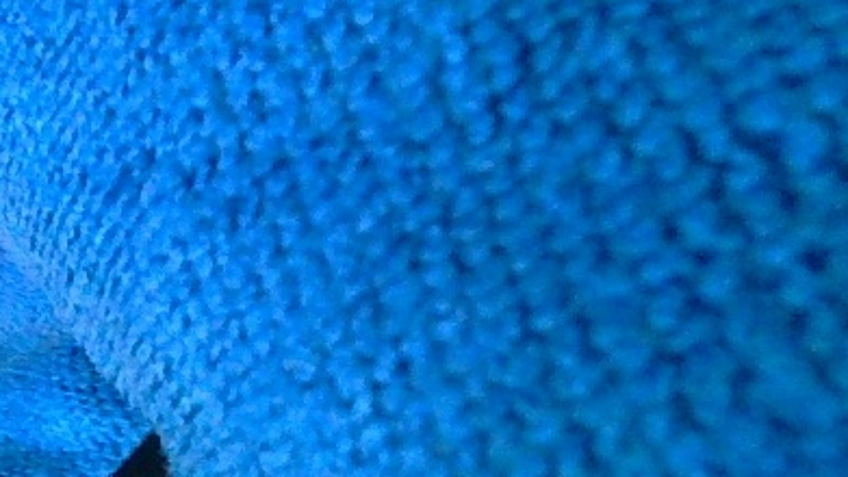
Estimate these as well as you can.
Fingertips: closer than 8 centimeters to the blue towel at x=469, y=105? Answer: Yes.
